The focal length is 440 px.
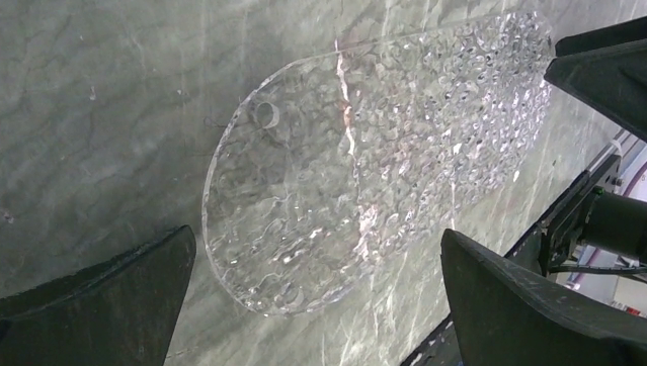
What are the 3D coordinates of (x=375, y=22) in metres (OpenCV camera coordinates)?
(0.022, -0.069, 0.188)

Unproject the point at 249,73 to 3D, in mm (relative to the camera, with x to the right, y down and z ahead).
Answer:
(-26, -38, 153)

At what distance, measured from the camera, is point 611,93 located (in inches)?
9.02

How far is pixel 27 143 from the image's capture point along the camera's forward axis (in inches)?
4.51

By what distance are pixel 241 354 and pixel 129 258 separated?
0.096 metres

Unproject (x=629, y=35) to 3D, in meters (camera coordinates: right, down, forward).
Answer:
(0.208, -0.100, 0.292)

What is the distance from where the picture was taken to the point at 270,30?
15.5 centimetres

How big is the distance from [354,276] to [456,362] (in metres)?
0.189

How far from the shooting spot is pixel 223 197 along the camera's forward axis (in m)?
0.160

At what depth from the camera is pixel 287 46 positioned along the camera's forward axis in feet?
0.530

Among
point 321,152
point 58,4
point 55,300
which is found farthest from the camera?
point 321,152

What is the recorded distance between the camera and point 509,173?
1.078 ft

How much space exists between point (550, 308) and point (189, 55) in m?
0.120

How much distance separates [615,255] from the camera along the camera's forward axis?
1.625 feet

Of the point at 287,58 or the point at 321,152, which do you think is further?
the point at 321,152

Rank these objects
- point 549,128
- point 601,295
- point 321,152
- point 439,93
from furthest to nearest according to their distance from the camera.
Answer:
1. point 601,295
2. point 549,128
3. point 439,93
4. point 321,152

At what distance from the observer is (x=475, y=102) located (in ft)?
0.868

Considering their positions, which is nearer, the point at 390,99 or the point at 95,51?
the point at 95,51

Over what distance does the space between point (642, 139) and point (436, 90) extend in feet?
0.364

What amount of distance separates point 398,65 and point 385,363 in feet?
0.609

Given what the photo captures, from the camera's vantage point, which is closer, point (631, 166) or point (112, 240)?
point (112, 240)

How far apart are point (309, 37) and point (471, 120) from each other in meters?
0.140

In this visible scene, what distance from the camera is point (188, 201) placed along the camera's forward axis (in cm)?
15.1
